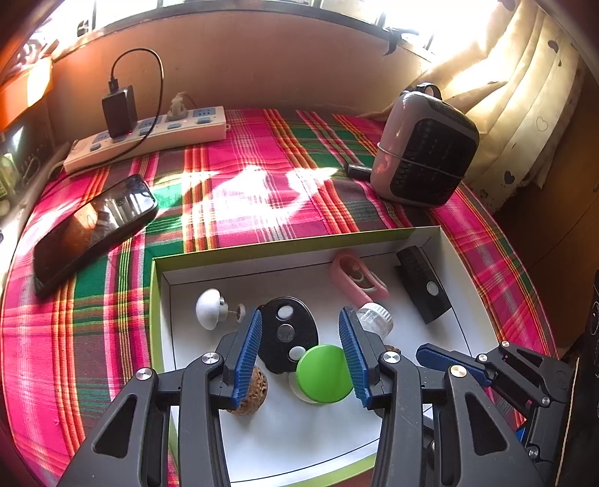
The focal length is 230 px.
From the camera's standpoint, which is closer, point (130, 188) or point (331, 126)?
point (130, 188)

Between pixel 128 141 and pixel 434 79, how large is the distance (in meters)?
0.557

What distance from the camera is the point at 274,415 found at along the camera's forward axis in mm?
115

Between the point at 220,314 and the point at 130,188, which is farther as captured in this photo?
the point at 130,188

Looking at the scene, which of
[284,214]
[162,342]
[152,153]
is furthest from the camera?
[152,153]

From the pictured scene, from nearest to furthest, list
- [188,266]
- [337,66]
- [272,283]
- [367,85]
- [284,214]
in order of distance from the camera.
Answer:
[188,266], [272,283], [284,214], [337,66], [367,85]

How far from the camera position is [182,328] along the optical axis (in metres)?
0.134

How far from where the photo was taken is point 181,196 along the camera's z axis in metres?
0.200

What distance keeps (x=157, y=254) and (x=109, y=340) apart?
8.0cm

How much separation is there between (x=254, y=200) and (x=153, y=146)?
6.79 inches

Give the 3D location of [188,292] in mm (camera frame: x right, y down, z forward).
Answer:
(-79, 27, 149)

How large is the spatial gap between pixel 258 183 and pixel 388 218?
143mm

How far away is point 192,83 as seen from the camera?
0.969 feet

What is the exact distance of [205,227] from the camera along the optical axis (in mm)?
184

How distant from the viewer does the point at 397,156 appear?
0.200 meters

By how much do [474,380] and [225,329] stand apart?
0.140 m

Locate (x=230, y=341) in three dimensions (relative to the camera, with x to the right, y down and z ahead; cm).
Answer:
(-2.9, 3.6, 8.9)

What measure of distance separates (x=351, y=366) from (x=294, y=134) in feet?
1.051

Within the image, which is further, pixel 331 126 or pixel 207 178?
pixel 331 126

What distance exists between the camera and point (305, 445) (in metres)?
0.106

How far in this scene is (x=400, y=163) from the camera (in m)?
0.204

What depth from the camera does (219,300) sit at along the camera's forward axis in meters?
0.128

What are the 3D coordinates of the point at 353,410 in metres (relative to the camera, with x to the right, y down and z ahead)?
(0.036, 0.102, 0.124)
